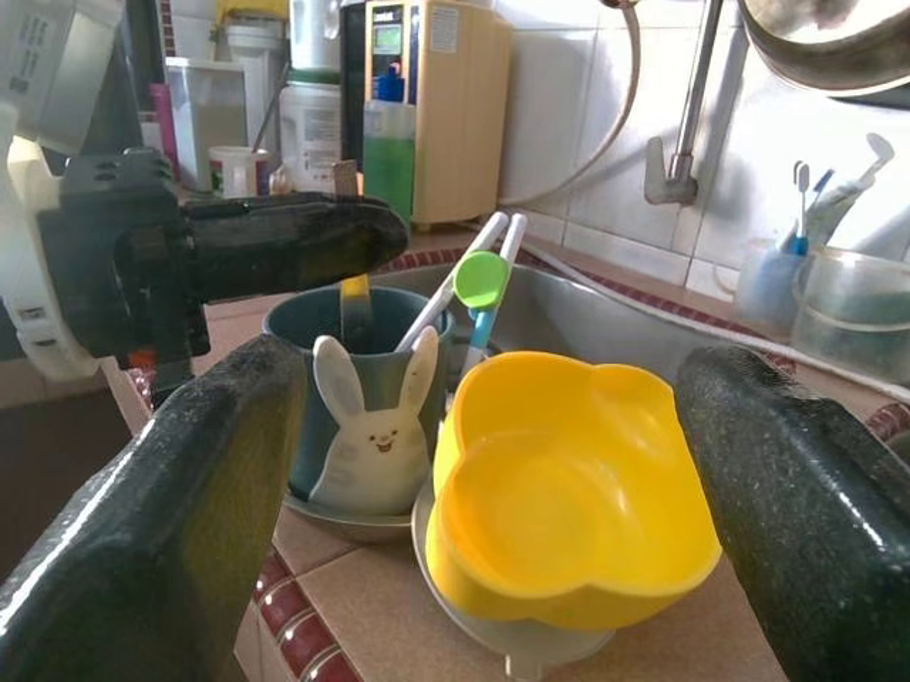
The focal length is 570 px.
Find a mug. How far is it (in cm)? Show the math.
Location: (238, 166)
Edge pixels: (211, 172), (268, 172)
Size in the image = 268 - 211 = 57 px
Physical size ≈ 7.2 cm
Distance from the camera = focal length × physical size / size in the image = 570 × 7.2 / 57 = 72.0 cm
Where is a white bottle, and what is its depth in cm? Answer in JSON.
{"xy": [310, 98], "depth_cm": 91.1}
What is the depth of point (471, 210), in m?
0.804
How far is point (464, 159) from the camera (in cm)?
76.5
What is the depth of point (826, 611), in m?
0.060
